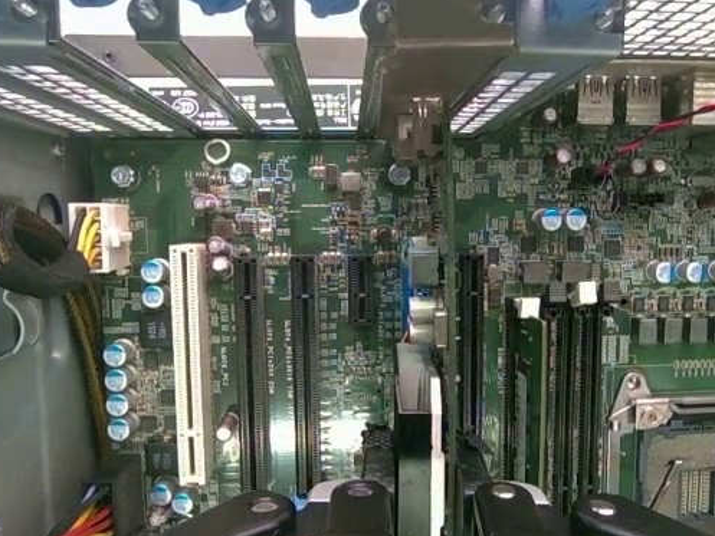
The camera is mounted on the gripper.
The scene depth at the point at (676, 63) is one hundred seventy-six millimetres.
The green motherboard located at (337, 209) sits two hundred eleven millimetres from the camera.
As the crow flies, the point at (433, 474) to the green motherboard located at (337, 209) is one hundred ten millimetres.
distance from the point at (135, 119) to the point at (489, 339) is roughly one hundred forty-four millimetres
